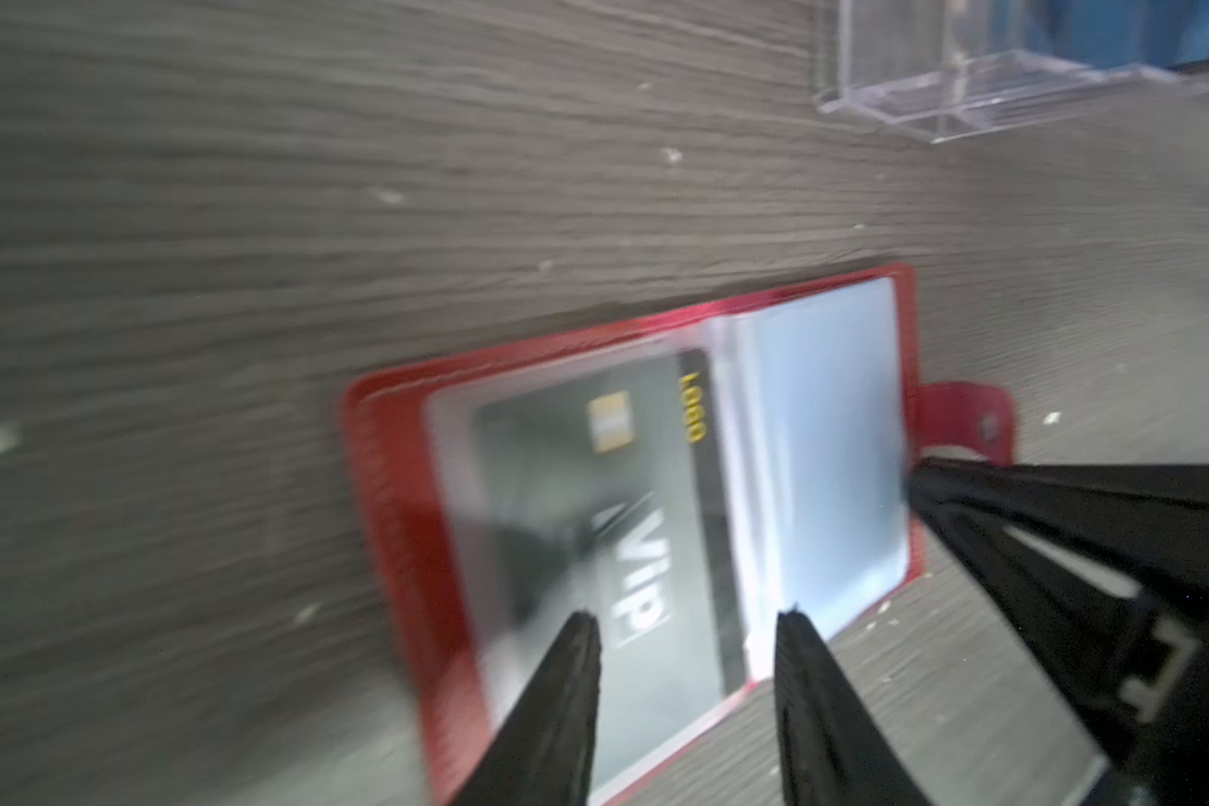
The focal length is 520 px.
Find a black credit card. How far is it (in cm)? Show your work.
Pixel: (600, 456)
Opposite edges: (586, 376), (655, 747)
Size in the image = √((655 − 586)² + (747 − 376)²) = 377 px
Physical size ≈ 9.1 cm
Depth = focal length × physical size ÷ size in the image = 520 × 9.1 ÷ 377 = 12.6 cm
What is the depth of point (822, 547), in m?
0.155
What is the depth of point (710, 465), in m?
0.130
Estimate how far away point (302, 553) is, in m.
0.091
